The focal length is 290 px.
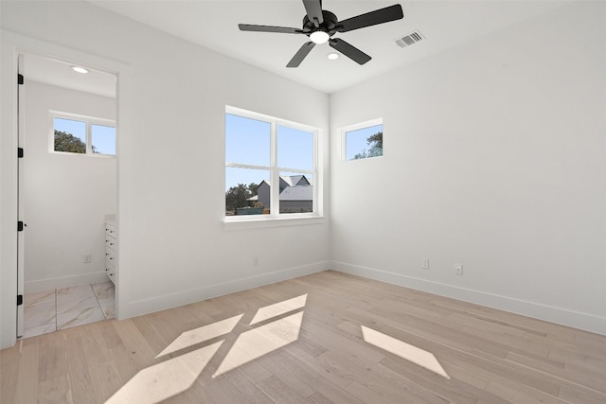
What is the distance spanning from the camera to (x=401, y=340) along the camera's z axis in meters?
2.34

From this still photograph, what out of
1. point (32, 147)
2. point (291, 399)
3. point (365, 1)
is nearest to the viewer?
point (291, 399)

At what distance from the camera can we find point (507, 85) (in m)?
2.97

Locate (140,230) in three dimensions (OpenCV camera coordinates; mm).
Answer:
(-1619, 283, 2861)

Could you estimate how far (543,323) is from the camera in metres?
2.67

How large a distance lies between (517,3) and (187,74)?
3.29 meters

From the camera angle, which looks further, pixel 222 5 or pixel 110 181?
pixel 110 181

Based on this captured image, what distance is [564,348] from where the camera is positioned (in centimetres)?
220

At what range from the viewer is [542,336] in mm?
2404

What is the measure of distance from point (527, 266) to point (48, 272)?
562cm

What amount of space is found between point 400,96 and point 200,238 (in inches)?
123

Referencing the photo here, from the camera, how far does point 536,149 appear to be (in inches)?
110

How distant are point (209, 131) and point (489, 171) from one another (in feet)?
10.3

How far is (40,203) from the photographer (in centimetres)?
371

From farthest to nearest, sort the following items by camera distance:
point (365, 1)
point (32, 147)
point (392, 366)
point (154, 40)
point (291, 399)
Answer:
point (32, 147), point (154, 40), point (365, 1), point (392, 366), point (291, 399)

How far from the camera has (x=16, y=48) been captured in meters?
2.27

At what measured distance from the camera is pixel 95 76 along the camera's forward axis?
3520 millimetres

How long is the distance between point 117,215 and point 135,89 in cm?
124

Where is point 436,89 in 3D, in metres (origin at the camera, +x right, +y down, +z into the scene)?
(1.63, -1.37, 3.50)

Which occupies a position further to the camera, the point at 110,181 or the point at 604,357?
the point at 110,181

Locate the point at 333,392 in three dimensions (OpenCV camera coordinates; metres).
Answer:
(0.18, 1.13, 1.70)

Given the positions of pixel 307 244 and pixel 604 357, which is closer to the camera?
pixel 604 357

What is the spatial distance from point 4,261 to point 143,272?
998 mm
